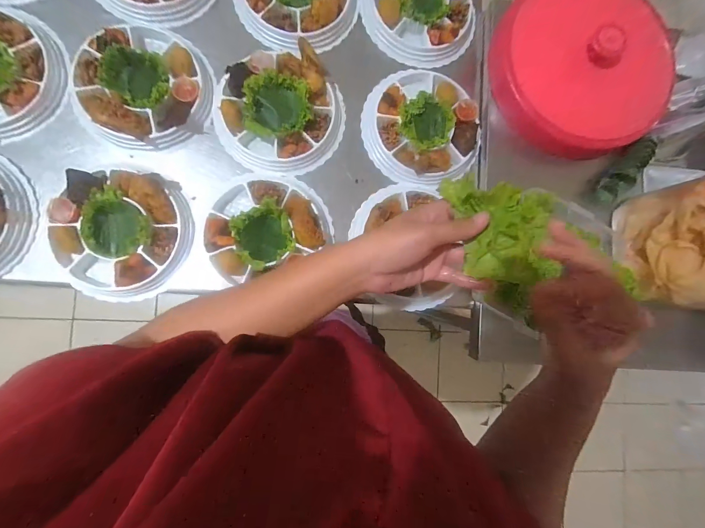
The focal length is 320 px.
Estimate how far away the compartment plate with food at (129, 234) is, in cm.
51.3
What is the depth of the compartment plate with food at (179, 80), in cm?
53.9
